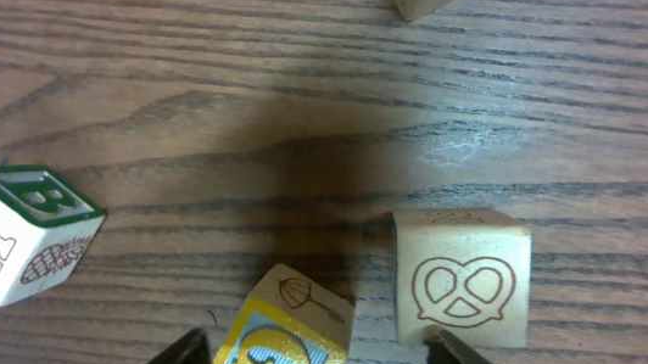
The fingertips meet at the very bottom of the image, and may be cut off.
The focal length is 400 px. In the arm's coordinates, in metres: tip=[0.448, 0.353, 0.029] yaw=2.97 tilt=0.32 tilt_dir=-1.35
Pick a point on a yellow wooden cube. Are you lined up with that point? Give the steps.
Yellow wooden cube: pixel (280, 356)
Where the gripper would land: (317, 344)
Offset right in the image ≈ -0.010 m
Offset up in the image ≈ -0.004 m
Image right, in the arm's axes = (cos(yaw), sin(yaw)) = (cos(2.97), sin(2.97)) = (-0.985, 0.171)
Image up, in the arm's axes = (-sin(yaw), cos(yaw)) = (-0.171, -0.985)
Move = offset right · image right + offset up · image up = -0.010 · (-0.985, 0.171) + (-0.004) · (-0.171, -0.985) = (0.011, 0.002) m
Target = tip + move = (0.448, 0.353) + (0.011, 0.002) = (0.459, 0.355) m
Length of the move = √(0.011² + 0.002²) = 0.011 m
Lined up (within 0.02 m)? 0.011 < 0.02, so yes
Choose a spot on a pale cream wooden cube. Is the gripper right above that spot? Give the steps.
Pale cream wooden cube: pixel (462, 246)
Where the gripper would land: (317, 344)
Offset right in the image ≈ 0.033 m
Offset up in the image ≈ 0.027 m
Image right, in the arm's axes = (cos(yaw), sin(yaw)) = (cos(2.97), sin(2.97)) = (-0.985, 0.171)
Image up, in the arm's axes = (-sin(yaw), cos(yaw)) = (-0.171, -0.985)
Move = offset right · image right + offset up · image up = 0.033 · (-0.985, 0.171) + 0.027 · (-0.171, -0.985) = (-0.037, -0.021) m
Target = tip + move = (0.448, 0.353) + (-0.037, -0.021) = (0.411, 0.332) m
Length of the move = √((-0.037)² + (-0.021)²) = 0.043 m
Lined up (within 0.02 m)? 0.043 ≥ 0.02, so no
